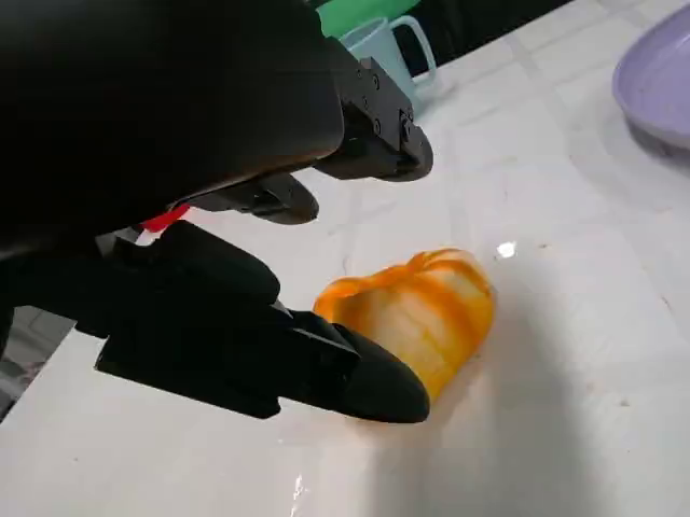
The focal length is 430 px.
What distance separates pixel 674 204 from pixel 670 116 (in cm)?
6.9

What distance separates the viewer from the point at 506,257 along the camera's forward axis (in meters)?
0.25

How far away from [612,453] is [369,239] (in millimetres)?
220

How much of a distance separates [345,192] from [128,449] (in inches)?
11.10

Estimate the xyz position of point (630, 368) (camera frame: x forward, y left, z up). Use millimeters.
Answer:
(168, -112, -44)

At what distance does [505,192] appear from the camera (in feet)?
0.95

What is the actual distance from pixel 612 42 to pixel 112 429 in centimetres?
52.4

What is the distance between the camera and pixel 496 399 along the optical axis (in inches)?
7.47

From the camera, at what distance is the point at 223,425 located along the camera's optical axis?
0.894 ft

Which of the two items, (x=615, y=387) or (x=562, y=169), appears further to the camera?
(x=562, y=169)

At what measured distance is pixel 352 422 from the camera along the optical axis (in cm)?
22.2

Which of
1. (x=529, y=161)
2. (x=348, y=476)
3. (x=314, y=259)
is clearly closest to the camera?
(x=348, y=476)

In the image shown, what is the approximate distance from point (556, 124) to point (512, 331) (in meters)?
0.19

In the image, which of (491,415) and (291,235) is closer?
(491,415)

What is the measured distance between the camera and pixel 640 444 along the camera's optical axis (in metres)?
0.15

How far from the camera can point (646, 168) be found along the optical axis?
23.7cm

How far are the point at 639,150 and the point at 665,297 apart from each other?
113mm

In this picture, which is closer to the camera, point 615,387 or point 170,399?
point 615,387

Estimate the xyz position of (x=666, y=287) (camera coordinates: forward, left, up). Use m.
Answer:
(0.184, -0.138, -0.012)

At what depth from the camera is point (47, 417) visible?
417 millimetres

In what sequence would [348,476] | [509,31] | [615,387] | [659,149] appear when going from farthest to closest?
[509,31] > [659,149] > [348,476] > [615,387]

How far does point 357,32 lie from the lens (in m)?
0.42

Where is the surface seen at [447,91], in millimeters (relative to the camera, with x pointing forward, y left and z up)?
(464, -107, 187)
